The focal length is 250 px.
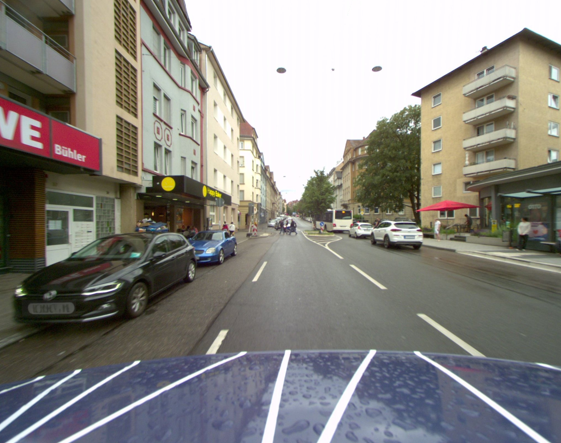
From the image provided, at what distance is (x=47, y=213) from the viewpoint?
330 inches

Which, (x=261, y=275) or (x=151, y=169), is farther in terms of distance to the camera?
(x=151, y=169)

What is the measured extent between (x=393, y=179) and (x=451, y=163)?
7181 mm

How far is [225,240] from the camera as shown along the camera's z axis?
11.8 metres

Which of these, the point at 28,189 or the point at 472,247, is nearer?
the point at 28,189

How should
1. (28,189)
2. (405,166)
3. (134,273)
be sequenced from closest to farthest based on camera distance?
1. (134,273)
2. (28,189)
3. (405,166)

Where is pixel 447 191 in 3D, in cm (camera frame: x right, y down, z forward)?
(1909, -337, 2820)

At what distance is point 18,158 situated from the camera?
247 inches

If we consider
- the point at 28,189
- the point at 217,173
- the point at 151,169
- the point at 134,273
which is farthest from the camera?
the point at 217,173

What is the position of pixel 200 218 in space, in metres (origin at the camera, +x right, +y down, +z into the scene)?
(-6.56, -0.22, 20.97)

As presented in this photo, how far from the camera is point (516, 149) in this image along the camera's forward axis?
2210cm

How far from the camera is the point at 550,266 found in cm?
824

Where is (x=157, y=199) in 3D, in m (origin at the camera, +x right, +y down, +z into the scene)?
(-6.77, -1.21, 14.10)

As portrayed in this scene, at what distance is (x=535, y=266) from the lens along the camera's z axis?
8473mm

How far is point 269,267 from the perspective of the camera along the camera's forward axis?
9.12 metres

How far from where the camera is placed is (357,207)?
55.8 meters

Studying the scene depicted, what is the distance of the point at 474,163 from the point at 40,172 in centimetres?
3253

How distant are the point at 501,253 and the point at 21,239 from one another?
1815cm

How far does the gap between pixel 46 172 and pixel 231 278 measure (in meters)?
6.37

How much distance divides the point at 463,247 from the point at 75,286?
16940 millimetres

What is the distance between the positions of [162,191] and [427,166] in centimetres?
3061

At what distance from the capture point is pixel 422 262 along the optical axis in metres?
12.7

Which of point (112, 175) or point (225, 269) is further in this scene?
point (112, 175)
